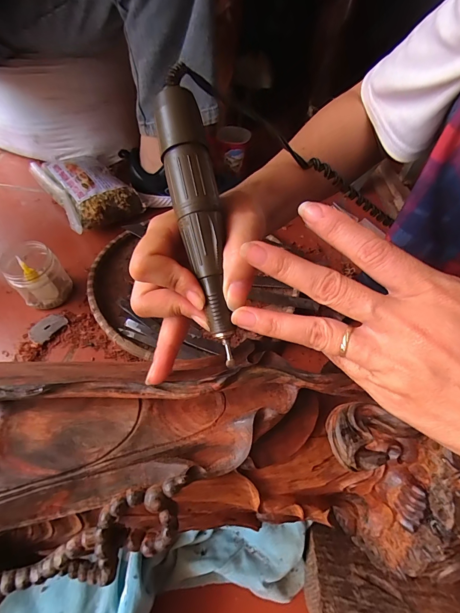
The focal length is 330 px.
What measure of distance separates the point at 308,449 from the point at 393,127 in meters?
0.27

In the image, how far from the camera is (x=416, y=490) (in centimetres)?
21.7

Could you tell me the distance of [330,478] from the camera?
0.752 feet

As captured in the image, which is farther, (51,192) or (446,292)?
(51,192)

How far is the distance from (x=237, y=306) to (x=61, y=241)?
530 millimetres

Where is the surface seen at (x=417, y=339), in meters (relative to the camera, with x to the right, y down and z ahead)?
(0.085, 0.015, 0.148)

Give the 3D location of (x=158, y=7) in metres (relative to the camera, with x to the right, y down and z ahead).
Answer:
(-0.097, -0.405, 0.445)

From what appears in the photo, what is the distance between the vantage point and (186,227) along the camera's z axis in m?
0.19

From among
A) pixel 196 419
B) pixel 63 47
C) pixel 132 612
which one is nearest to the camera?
pixel 196 419

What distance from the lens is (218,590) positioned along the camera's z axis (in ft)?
1.06

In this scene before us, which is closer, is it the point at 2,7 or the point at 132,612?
the point at 132,612

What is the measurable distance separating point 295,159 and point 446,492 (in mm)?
261

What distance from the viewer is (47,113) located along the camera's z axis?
67.8 cm

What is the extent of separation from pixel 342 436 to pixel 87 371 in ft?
0.56

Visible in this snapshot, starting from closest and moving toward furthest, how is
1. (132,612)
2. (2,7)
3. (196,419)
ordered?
(196,419) < (132,612) < (2,7)

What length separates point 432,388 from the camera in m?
0.15

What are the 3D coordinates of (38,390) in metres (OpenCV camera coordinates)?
(-0.114, 0.050, 0.193)

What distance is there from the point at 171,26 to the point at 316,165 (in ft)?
1.19

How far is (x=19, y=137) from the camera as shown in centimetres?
71.5

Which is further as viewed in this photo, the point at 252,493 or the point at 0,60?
the point at 0,60

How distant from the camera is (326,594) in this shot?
0.28 m

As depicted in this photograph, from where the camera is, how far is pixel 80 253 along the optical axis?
58.9 centimetres

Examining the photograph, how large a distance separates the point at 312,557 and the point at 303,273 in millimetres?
296
